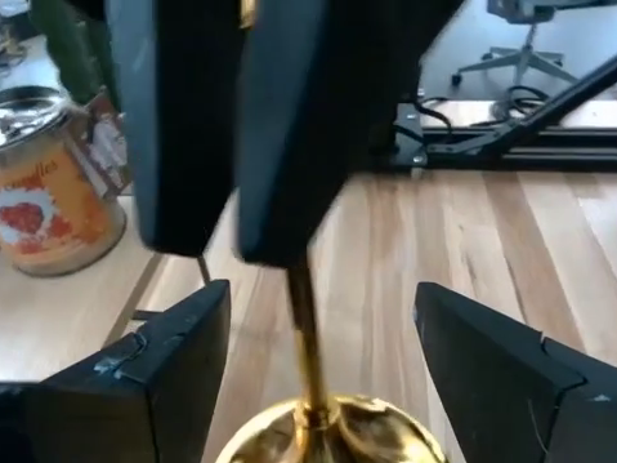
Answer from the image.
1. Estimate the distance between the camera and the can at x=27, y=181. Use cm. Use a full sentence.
From the viewpoint of this photo, the can at x=27, y=181 is 20.8 cm away.
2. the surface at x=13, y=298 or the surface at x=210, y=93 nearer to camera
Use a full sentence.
Of the surface at x=13, y=298 and the surface at x=210, y=93, the shallower in depth is the surface at x=210, y=93.
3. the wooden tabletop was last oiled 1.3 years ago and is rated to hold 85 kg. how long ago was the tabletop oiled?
1.3 years ago
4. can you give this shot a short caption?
robot gripper over a wooden table
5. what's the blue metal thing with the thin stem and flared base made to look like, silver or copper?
neither, it's shiny gold, not blue
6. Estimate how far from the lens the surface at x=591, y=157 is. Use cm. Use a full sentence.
The distance from the camera to the surface at x=591, y=157 is 56.9 cm.
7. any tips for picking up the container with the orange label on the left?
grip it gently around its sides and keep it upright in case there's something inside.
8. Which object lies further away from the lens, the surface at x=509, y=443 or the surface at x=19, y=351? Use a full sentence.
Given the surface at x=509, y=443 and the surface at x=19, y=351, the farther one from the lens is the surface at x=19, y=351.
